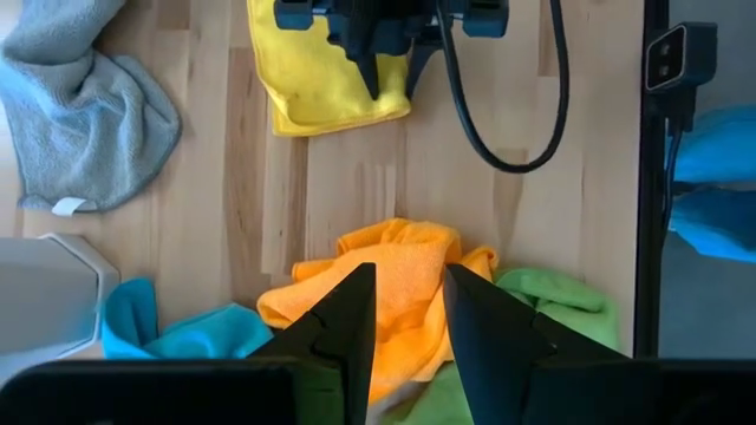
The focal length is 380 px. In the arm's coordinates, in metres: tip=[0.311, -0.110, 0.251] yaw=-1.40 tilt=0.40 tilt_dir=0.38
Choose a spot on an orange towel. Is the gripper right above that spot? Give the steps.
Orange towel: pixel (410, 247)
Where the gripper would land: (416, 250)
Error right in the image ≈ -0.005 m
Error up in the image ≈ 0.003 m
Image right, in the arm's axes = (cos(yaw), sin(yaw)) = (cos(-1.40), sin(-1.40)) = (0.170, -0.985)
Image up, in the arm's axes = (-sin(yaw), cos(yaw)) = (0.985, 0.170)
Move = error right · image right + error up · image up = -0.005 · (0.170, -0.985) + 0.003 · (0.985, 0.170) = (0.002, 0.005) m
Target = tip + move = (0.311, -0.110) + (0.002, 0.005) = (0.313, -0.105) m
Length of the move = √(0.002² + 0.005²) = 0.005 m
Lined up (within 0.02 m)? 0.005 < 0.02, so yes
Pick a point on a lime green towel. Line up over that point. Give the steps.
Lime green towel: pixel (547, 289)
Where the gripper would land: (416, 250)
Error right in the image ≈ 0.114 m
Error up in the image ≈ -0.037 m
Image right, in the arm's axes = (cos(yaw), sin(yaw)) = (cos(-1.40), sin(-1.40)) = (0.170, -0.985)
Image up, in the arm's axes = (-sin(yaw), cos(yaw)) = (0.985, 0.170)
Move = error right · image right + error up · image up = 0.114 · (0.170, -0.985) + (-0.037) · (0.985, 0.170) = (-0.017, -0.119) m
Target = tip + move = (0.311, -0.110) + (-0.017, -0.119) = (0.294, -0.229) m
Length of the move = √((-0.017)² + (-0.119)²) = 0.120 m
Lined up already (within 0.02 m)? 0.120 ≥ 0.02, so no
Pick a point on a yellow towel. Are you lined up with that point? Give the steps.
Yellow towel: pixel (324, 104)
Where the gripper would land: (416, 250)
Error right in the image ≈ -0.087 m
Error up in the image ≈ 0.137 m
Image right, in the arm's axes = (cos(yaw), sin(yaw)) = (cos(-1.40), sin(-1.40)) = (0.170, -0.985)
Image up, in the arm's axes = (-sin(yaw), cos(yaw)) = (0.985, 0.170)
Move = error right · image right + error up · image up = -0.087 · (0.170, -0.985) + 0.137 · (0.985, 0.170) = (0.120, 0.109) m
Target = tip + move = (0.311, -0.110) + (0.120, 0.109) = (0.431, -0.001) m
Length of the move = √(0.120² + 0.109²) = 0.162 m
Lined up (within 0.02 m)? 0.162 ≥ 0.02, so no
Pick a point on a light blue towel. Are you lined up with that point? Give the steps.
Light blue towel: pixel (227, 332)
Where the gripper would land: (416, 250)
Error right in the image ≈ -0.178 m
Error up in the image ≈ -0.079 m
Image right, in the arm's axes = (cos(yaw), sin(yaw)) = (cos(-1.40), sin(-1.40)) = (0.170, -0.985)
Image up, in the arm's axes = (-sin(yaw), cos(yaw)) = (0.985, 0.170)
Move = error right · image right + error up · image up = -0.178 · (0.170, -0.985) + (-0.079) · (0.985, 0.170) = (-0.108, 0.162) m
Target = tip + move = (0.311, -0.110) + (-0.108, 0.162) = (0.203, 0.052) m
Length of the move = √((-0.108)² + 0.162²) = 0.195 m
Lined up (within 0.02 m)? 0.195 ≥ 0.02, so no
